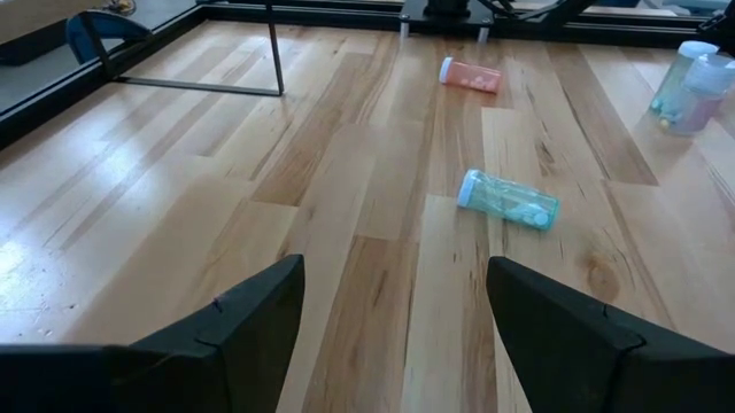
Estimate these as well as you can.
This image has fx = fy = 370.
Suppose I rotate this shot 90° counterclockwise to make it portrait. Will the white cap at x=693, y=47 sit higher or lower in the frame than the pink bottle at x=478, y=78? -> Higher.
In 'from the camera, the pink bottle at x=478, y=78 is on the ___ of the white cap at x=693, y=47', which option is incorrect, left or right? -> Right.
